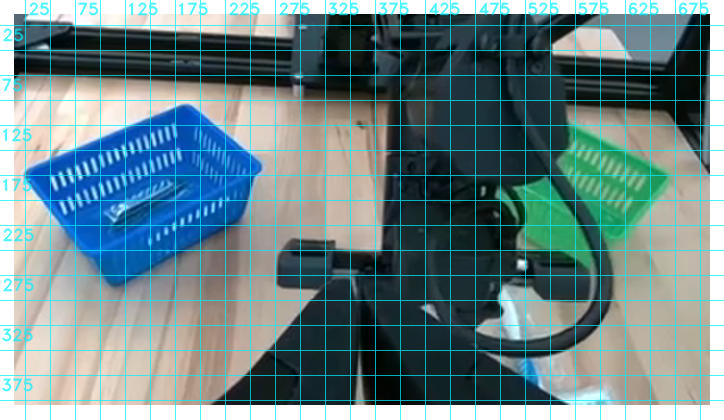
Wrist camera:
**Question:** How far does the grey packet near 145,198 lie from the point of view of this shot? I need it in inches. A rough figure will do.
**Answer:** 20

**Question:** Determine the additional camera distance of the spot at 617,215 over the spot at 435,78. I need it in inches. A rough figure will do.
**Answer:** 10

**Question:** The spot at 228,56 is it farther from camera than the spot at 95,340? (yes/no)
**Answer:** Yes.

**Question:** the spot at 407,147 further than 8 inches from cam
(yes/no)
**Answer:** Yes.

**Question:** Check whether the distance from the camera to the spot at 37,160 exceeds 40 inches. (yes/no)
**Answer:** No.

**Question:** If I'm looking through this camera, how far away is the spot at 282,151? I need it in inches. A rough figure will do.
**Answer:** 23

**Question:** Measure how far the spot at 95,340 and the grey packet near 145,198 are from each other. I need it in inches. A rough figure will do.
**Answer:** 5

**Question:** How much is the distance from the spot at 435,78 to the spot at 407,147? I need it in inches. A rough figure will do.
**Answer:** 3

